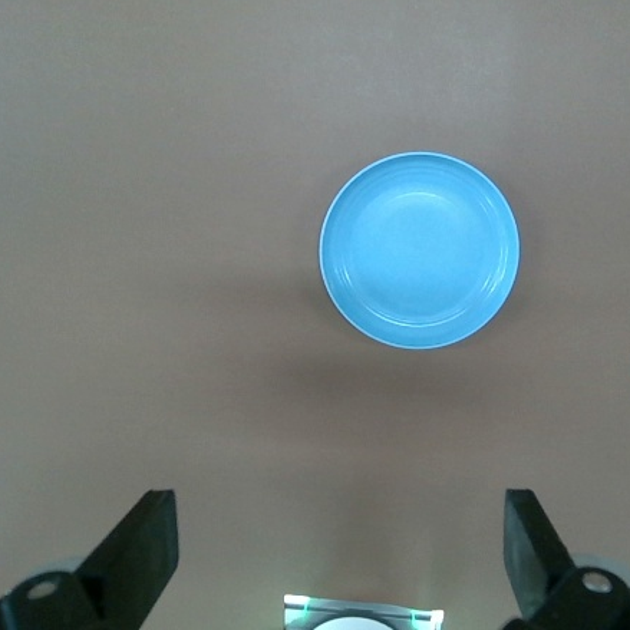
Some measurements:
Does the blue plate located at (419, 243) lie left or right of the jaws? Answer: right
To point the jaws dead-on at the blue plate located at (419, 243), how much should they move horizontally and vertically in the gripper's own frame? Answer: right: 5.2 centimetres and up: 7.6 centimetres
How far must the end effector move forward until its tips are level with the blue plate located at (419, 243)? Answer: around 41.1 centimetres
